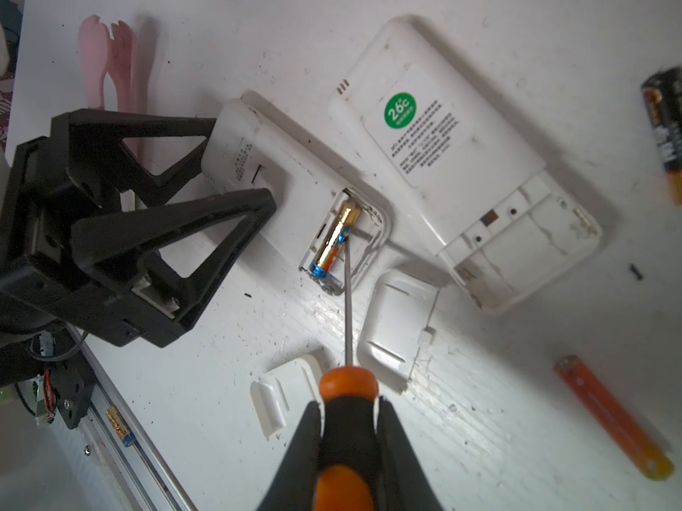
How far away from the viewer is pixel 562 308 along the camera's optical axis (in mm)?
115

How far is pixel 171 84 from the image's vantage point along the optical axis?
232 mm

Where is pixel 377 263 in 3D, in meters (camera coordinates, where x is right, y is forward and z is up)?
(0.020, 0.153, -0.004)

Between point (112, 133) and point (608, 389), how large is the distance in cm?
27.0

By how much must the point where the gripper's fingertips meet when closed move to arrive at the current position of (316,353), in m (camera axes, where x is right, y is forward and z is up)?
(-0.017, 0.080, -0.006)

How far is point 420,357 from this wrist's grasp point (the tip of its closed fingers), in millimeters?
63

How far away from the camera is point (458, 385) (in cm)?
13.6

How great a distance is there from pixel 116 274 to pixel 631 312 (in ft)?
0.65

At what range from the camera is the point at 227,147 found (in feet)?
0.59

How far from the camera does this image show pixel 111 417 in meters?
0.29

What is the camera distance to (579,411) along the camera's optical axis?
4.47 inches

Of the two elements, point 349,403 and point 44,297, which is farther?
point 44,297

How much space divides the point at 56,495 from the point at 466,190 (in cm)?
55.2

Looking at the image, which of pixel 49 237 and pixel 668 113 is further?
pixel 49 237

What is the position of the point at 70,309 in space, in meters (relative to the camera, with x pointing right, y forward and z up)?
(-0.112, 0.124, -0.021)

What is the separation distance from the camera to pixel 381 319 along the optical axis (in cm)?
15.2

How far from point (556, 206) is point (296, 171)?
0.12m

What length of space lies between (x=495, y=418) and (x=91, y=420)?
0.40 m

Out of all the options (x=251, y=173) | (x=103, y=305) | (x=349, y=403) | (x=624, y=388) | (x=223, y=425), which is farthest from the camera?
(x=223, y=425)

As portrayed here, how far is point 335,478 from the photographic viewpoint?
0.207ft

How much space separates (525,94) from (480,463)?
0.16 meters

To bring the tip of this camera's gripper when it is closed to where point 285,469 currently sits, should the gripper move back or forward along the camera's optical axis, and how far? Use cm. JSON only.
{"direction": "back", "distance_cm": 3.8}

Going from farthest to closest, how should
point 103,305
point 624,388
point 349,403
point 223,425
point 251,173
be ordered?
1. point 223,425
2. point 251,173
3. point 103,305
4. point 624,388
5. point 349,403

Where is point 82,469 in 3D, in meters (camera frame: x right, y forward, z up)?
(-0.283, 0.327, -0.219)

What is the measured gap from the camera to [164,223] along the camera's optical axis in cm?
12.1

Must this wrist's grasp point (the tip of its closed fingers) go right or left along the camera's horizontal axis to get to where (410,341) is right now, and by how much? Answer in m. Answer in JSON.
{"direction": "right", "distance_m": 0.033}

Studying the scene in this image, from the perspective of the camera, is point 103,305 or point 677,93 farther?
point 103,305
